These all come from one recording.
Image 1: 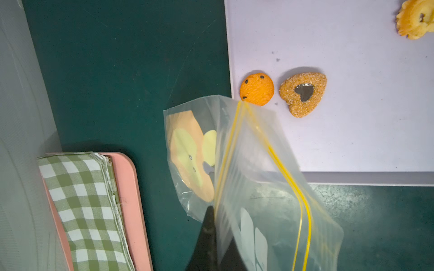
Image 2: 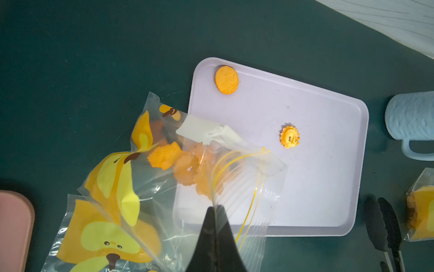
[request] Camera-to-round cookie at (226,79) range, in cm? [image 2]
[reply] The z-distance from the camera to the round cookie at (226,79) is 25.2 centimeters.
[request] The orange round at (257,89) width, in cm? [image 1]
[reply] The orange round at (257,89) has a width of 4.2 centimeters.
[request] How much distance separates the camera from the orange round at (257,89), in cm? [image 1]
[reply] The orange round at (257,89) is at a depth of 19.2 centimeters.
